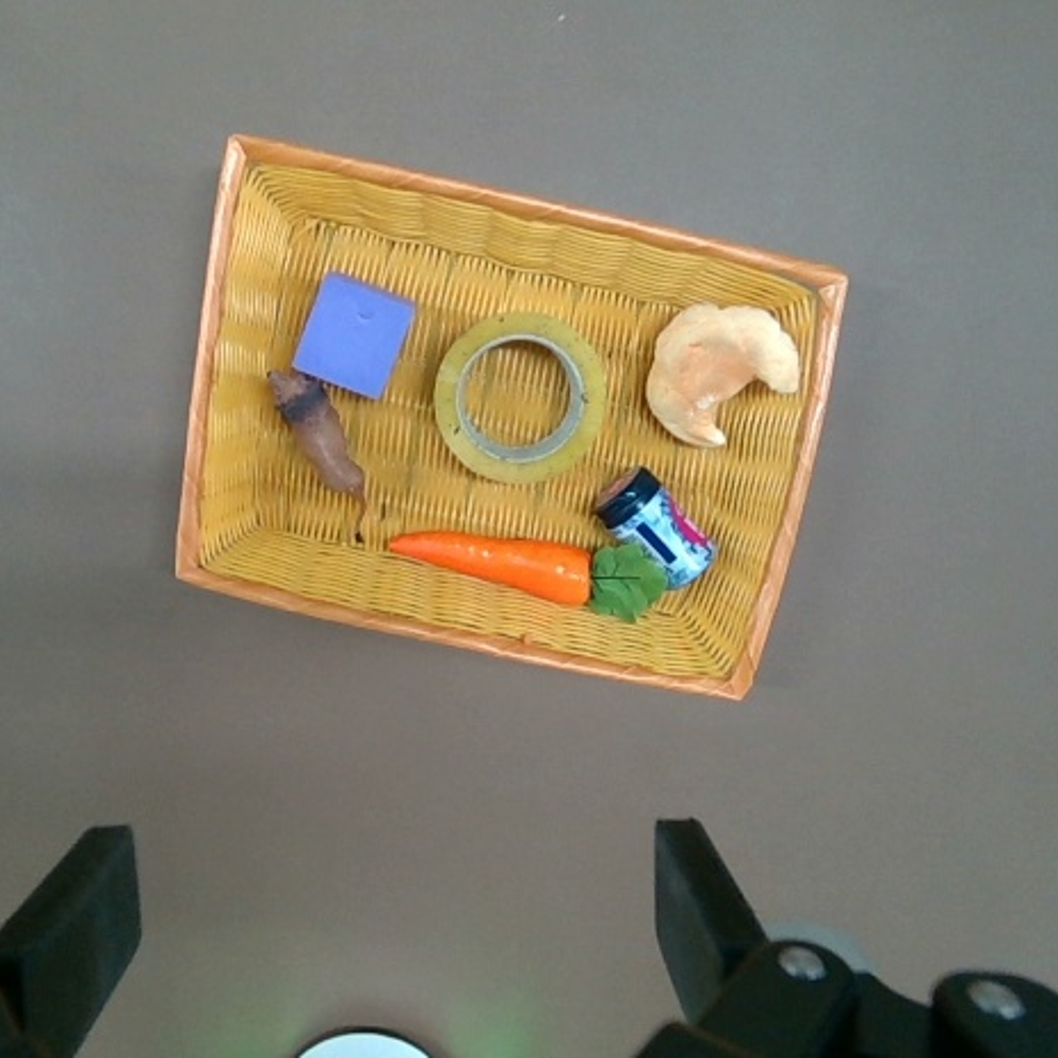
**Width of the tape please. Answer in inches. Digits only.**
4.4

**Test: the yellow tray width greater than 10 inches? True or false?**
true

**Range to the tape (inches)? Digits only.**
22.9

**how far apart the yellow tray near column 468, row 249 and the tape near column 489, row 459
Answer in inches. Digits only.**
5.6

